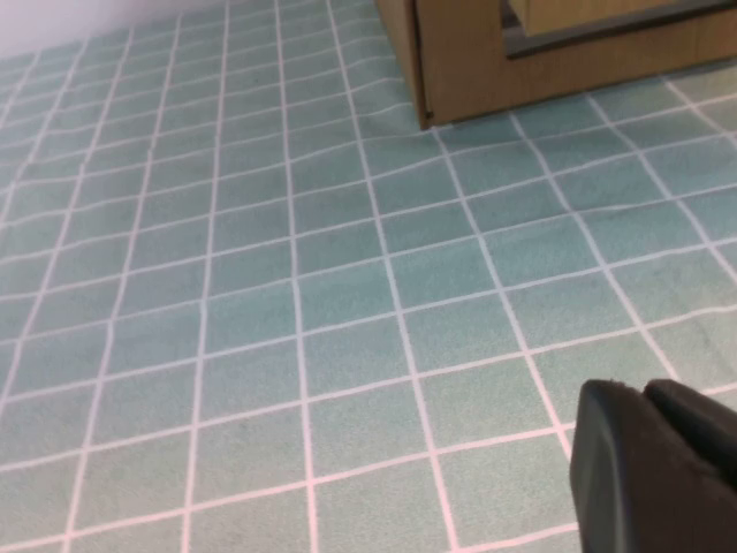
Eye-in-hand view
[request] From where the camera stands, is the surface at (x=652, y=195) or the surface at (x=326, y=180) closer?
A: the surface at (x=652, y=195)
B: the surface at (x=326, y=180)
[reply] A
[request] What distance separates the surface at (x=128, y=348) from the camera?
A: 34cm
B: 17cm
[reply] A
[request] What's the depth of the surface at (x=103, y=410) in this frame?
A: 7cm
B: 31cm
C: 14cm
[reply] B
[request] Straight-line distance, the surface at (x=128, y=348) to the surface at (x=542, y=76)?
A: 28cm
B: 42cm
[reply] A
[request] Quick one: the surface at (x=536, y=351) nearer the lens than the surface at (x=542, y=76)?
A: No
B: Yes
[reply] B
